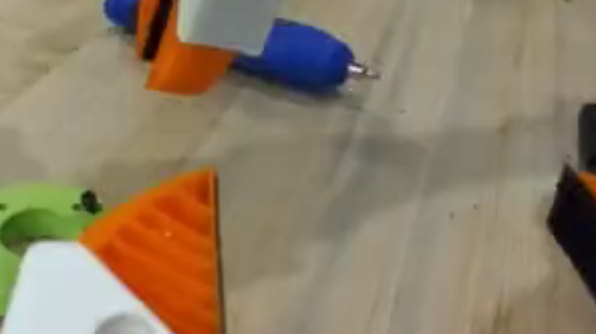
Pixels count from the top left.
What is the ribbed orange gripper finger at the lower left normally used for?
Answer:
It is used to grip and hold objects.
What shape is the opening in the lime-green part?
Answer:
Roughly round
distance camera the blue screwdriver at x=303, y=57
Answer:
54.8cm
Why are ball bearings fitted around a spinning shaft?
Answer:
They reduce friction so the shaft can turn smoothly.
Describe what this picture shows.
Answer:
A pale wooden surface with a blue object that has a metal tip, a lime-green part at the left, and orange, white and black pieces around the edges.
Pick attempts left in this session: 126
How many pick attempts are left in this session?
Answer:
There are 126 pick attempts left.
